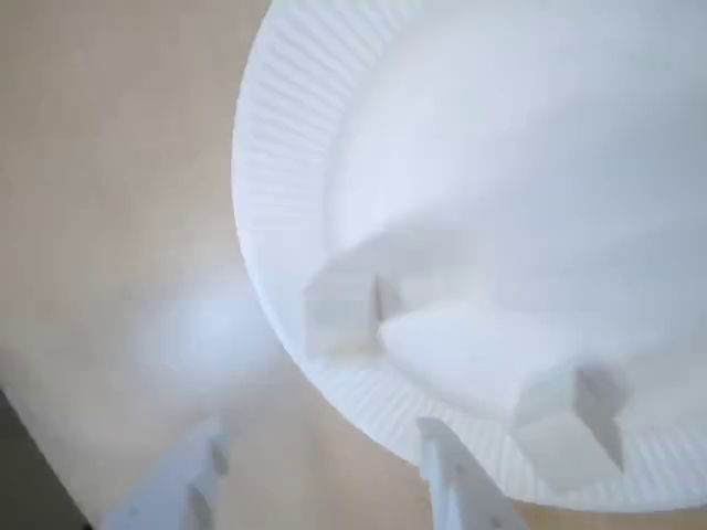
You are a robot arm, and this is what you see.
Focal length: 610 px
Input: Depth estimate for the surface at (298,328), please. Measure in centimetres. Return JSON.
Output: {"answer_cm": 19.3}
